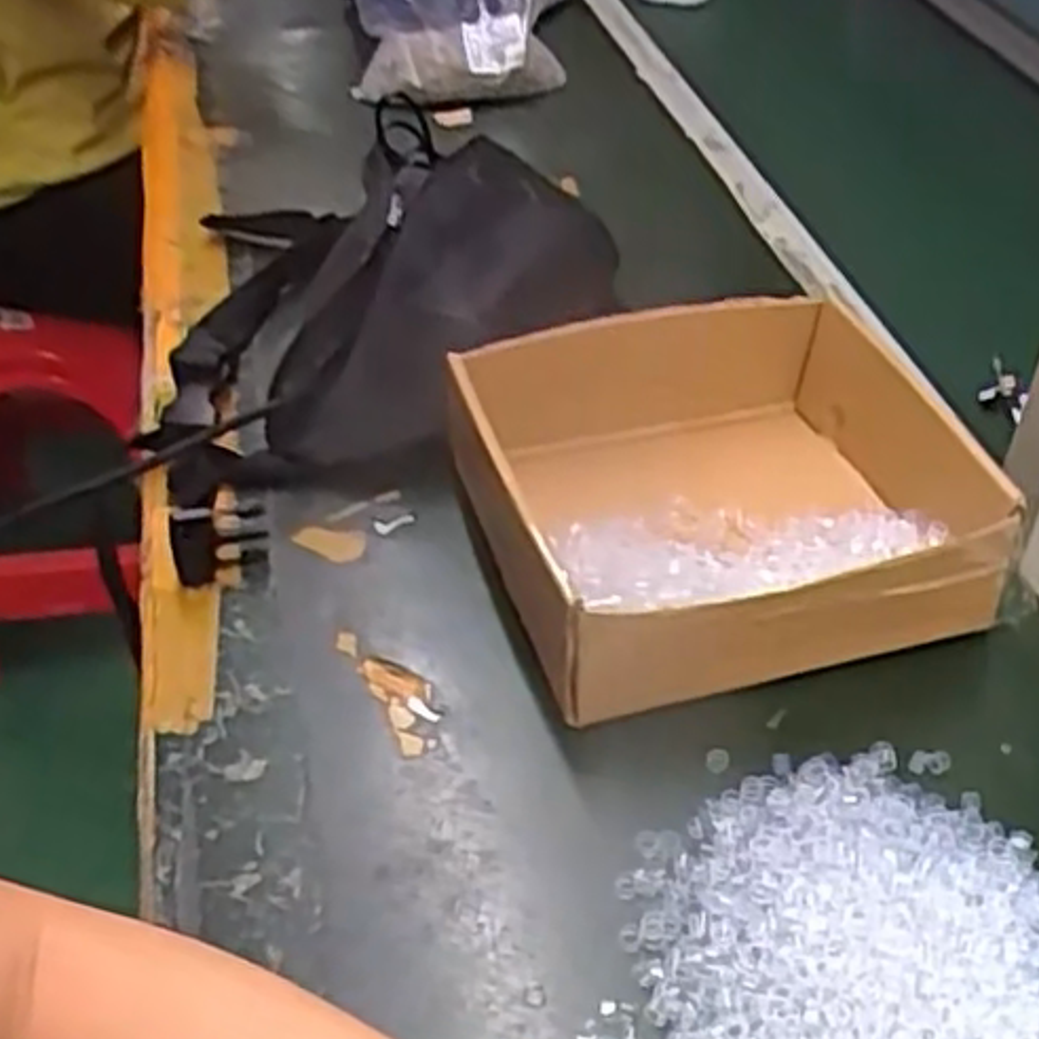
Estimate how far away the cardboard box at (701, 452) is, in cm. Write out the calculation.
Endpoints: (491, 561), (980, 445)
Actual size ≈ 23.4 cm
Size in pixels = √((980 − 491)² + (561 − 445)²) = 503 px
Focal length ≈ 1260 px
Depth = focal length × actual size ÷ size in pixels = 1260 × 23.4 ÷ 503 = 58.6 cm
